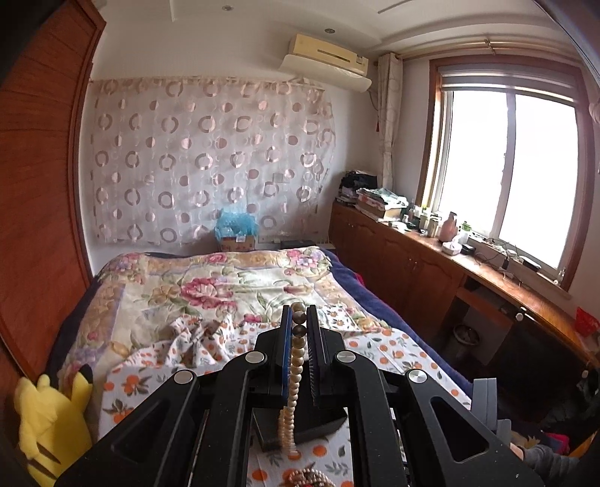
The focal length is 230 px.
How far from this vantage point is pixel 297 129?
1.879 meters

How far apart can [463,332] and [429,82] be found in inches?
85.20

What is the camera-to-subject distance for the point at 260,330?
2.815 feet

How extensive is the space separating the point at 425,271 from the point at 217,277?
4.279ft

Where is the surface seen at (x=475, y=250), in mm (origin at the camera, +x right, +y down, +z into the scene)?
(1273, -36, 1318)

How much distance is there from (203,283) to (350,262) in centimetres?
142.2

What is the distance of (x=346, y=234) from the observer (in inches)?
85.94

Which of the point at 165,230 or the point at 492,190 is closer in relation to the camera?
the point at 492,190

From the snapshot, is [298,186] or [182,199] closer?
[182,199]

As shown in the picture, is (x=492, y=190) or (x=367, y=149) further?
(x=367, y=149)

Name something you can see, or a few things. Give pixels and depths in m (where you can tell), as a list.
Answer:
- cabinet (431,262): 1.335 m
- yellow plush toy (49,423)
- pearl necklace (294,374)

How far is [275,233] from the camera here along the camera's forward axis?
2.211m

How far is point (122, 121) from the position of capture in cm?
122.6

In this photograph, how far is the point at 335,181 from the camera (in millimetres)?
2250

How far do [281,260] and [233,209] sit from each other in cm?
87.7

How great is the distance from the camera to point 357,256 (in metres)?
2.046

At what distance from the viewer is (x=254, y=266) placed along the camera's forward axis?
4.408 feet

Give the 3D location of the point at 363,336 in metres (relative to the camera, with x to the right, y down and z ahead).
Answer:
(0.151, 0.194, 0.508)
